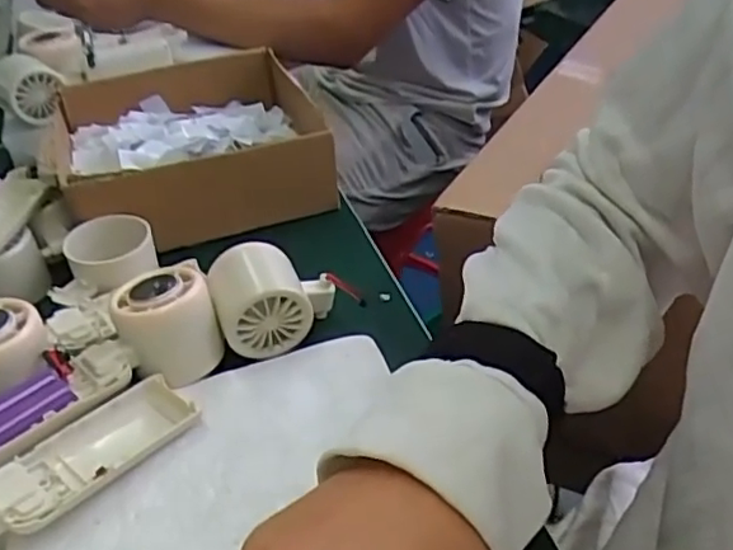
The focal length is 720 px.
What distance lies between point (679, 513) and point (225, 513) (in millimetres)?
211

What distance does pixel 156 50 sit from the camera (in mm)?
715

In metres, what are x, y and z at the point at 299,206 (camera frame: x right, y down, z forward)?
(-0.053, -0.054, 0.568)

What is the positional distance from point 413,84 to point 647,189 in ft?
2.285

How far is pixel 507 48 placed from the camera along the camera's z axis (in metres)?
1.020

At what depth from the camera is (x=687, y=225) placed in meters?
0.339

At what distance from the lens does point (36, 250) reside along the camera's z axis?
517 millimetres

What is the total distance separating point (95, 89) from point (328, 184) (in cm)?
26.1

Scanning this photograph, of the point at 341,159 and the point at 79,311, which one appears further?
the point at 341,159

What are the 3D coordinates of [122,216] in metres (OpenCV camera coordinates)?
(-0.172, -0.041, 0.515)

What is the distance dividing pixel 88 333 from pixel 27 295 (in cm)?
10.2

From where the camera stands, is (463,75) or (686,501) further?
(463,75)

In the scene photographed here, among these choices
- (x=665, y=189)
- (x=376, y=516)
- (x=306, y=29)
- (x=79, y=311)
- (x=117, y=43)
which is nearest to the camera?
(x=376, y=516)

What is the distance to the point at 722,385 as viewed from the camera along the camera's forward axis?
0.247 meters

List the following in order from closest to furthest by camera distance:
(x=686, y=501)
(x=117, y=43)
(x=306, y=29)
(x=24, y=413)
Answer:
(x=686, y=501) → (x=24, y=413) → (x=117, y=43) → (x=306, y=29)

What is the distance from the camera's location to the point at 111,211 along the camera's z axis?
517 mm

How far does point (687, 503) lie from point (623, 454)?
0.209 m

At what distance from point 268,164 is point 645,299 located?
299 mm

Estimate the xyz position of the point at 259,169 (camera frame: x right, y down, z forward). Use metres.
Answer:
(-0.078, -0.078, 0.531)

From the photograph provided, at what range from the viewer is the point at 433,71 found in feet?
3.271

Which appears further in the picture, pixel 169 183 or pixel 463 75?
pixel 463 75

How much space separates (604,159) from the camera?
0.355 m

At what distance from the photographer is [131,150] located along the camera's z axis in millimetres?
589
